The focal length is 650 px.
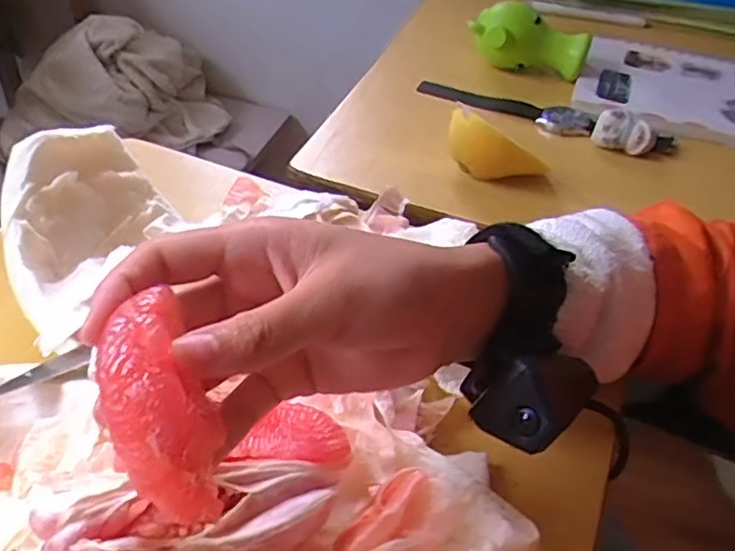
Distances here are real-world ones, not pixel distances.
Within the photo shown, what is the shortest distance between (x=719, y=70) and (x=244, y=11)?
80.2 centimetres

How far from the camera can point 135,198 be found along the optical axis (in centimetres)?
39.2

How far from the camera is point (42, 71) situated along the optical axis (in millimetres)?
1014

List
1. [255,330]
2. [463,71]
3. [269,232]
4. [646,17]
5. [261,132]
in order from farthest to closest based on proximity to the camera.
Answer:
1. [261,132]
2. [646,17]
3. [463,71]
4. [269,232]
5. [255,330]

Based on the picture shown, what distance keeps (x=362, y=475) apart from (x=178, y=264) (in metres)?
0.128

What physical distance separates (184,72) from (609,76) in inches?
29.58

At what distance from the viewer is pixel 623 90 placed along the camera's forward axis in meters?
0.584

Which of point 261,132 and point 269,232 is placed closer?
point 269,232

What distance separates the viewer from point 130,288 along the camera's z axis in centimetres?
21.2

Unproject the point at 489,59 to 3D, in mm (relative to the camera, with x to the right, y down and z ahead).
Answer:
(114, -202, 611)

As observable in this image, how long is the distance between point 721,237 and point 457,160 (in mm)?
202

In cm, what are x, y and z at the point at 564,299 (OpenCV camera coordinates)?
(8.4, 1.0, 27.9)

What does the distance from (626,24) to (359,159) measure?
392mm

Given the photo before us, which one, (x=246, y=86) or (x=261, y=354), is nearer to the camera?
(x=261, y=354)

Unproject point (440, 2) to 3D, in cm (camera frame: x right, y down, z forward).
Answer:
(8.0, -30.2, 72.1)

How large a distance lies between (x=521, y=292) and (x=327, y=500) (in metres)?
0.112

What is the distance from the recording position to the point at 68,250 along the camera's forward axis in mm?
361

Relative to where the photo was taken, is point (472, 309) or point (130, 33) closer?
point (472, 309)

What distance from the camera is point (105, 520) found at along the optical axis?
213 millimetres

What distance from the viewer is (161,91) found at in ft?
3.502

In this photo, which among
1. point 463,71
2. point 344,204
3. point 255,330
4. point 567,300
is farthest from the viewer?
point 463,71

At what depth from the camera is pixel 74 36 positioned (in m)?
1.017

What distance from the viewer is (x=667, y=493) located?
1174mm
